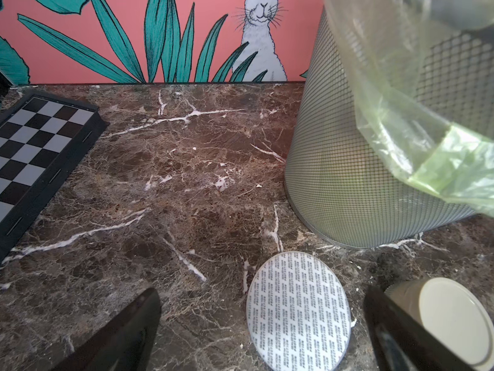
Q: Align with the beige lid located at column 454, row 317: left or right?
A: Measured against the claw, the beige lid located at column 454, row 317 lies right.
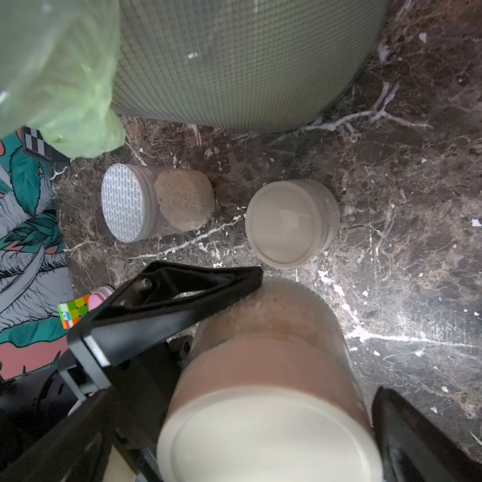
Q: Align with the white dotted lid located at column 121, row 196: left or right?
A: Measured against the claw, the white dotted lid located at column 121, row 196 lies left.
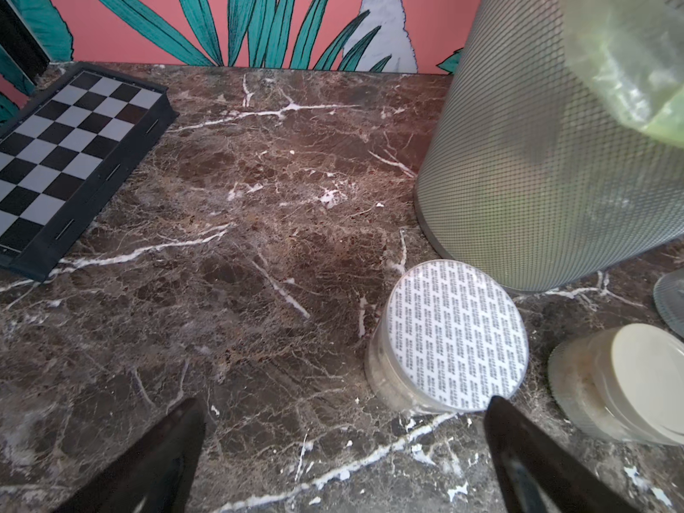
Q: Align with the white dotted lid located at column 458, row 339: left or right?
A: Measured against the claw, the white dotted lid located at column 458, row 339 lies right.
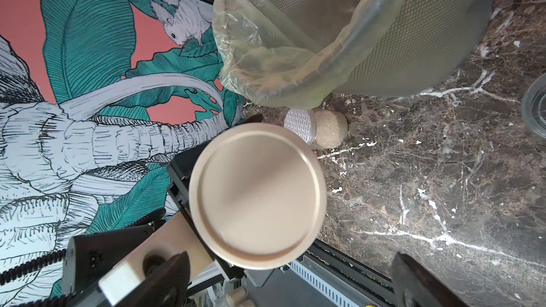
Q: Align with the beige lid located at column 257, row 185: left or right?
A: Measured against the claw, the beige lid located at column 257, row 185 lies left.
